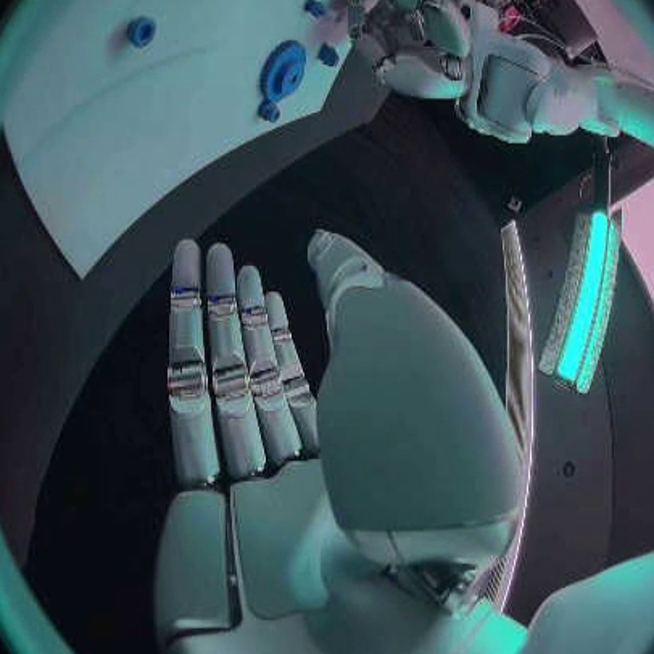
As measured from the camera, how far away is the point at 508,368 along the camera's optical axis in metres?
1.28

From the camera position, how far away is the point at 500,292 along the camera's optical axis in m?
1.50

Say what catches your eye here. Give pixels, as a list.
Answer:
- gear (287, 65)

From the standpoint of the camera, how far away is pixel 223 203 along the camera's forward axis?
0.982 feet

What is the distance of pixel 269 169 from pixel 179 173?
21.8 cm

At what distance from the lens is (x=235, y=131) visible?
0.20 metres

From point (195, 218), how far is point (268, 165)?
155mm

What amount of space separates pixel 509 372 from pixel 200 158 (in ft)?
6.17

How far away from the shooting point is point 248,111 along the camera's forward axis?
0.19 meters

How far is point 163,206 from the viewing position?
0.19 meters

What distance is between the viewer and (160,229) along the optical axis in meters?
0.20

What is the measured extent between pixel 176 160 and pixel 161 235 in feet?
0.29

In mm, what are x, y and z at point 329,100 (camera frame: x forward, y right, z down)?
(329, 0, -341)

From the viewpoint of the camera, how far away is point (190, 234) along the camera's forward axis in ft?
0.90

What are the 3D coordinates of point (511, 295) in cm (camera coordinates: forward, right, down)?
(151.7, 163.7, -23.1)

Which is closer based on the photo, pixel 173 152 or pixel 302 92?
pixel 173 152
